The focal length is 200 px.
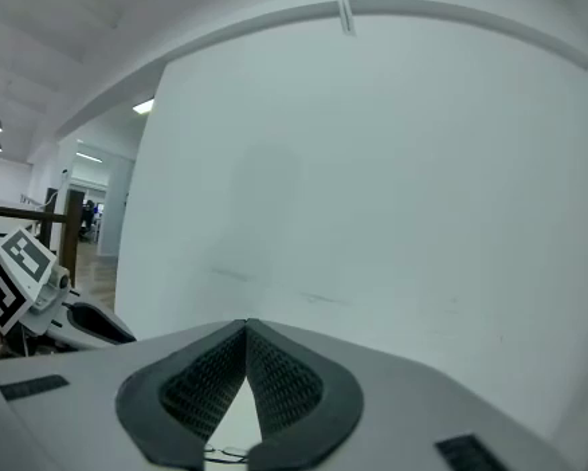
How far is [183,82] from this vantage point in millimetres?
771

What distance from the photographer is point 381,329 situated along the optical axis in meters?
0.528

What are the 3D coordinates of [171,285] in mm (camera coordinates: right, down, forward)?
(-482, 210, 709)

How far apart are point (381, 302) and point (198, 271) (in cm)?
60.0

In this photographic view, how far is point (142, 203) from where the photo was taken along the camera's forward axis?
77.9 centimetres

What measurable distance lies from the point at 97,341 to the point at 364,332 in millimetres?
580

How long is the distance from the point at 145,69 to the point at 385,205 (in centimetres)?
159.1

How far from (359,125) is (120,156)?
191.89 inches

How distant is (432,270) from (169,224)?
0.906 metres

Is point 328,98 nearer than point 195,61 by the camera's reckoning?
Yes

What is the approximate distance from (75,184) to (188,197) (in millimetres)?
4676

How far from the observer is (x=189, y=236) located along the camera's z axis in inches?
27.39

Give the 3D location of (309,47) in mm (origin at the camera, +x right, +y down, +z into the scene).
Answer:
(97, -717, 616)

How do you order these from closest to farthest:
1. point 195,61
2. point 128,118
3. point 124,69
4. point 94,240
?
1. point 195,61
2. point 124,69
3. point 128,118
4. point 94,240

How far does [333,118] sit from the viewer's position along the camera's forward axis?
0.589 m

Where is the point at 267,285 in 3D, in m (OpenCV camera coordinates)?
(-0.077, 0.153, 0.615)

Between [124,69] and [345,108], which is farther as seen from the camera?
[124,69]

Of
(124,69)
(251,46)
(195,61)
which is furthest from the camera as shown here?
(124,69)

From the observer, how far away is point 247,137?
2.160 ft

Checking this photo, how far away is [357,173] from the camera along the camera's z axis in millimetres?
568

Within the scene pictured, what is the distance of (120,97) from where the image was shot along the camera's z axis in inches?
42.98

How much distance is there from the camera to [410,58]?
528 mm
